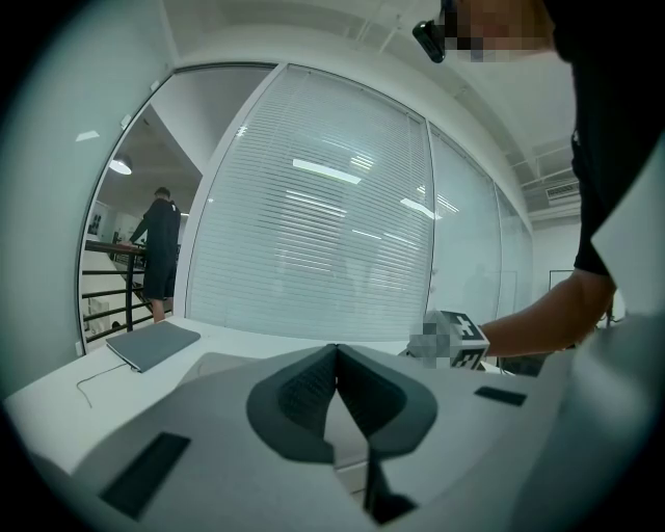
Which is nearer to us in this shot, the spot at 418,158 or the spot at 272,304?
A) the spot at 418,158
B) the spot at 272,304
-> B
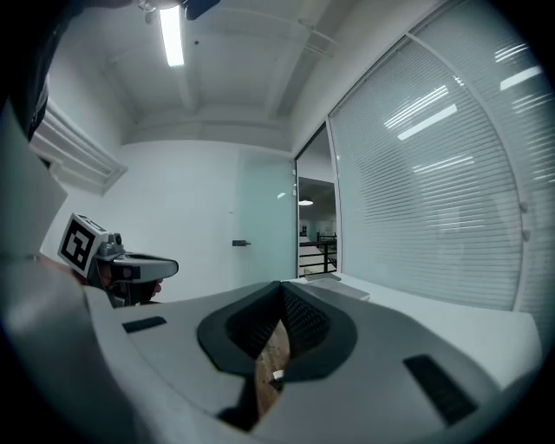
Which is nearer to us in this shot, the spot at 166,290 or the spot at 359,110?
A) the spot at 166,290
B) the spot at 359,110
-> B
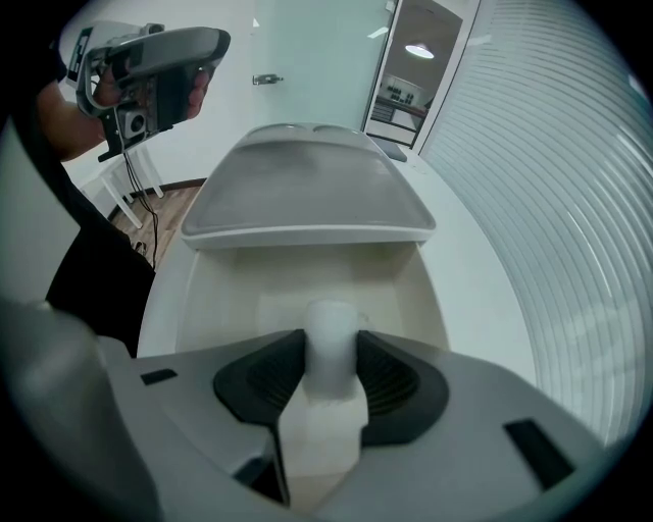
Which is nearer to us in this shot, the spot at 210,243 or the spot at 315,262?
A) the spot at 210,243
B) the spot at 315,262
-> A
